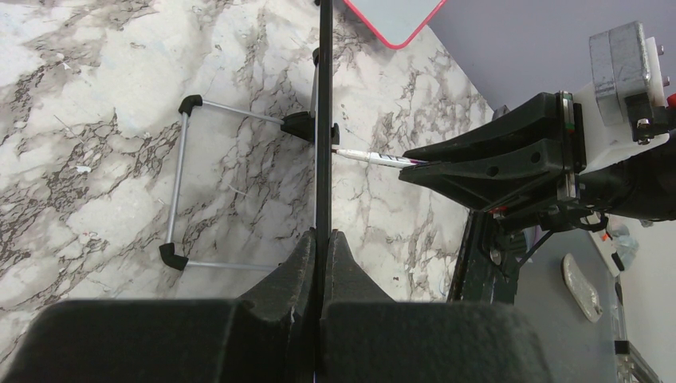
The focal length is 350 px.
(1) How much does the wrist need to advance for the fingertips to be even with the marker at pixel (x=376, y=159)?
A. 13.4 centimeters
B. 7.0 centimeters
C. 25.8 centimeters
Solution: A
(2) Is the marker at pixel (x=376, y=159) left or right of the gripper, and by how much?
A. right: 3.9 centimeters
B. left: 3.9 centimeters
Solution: A
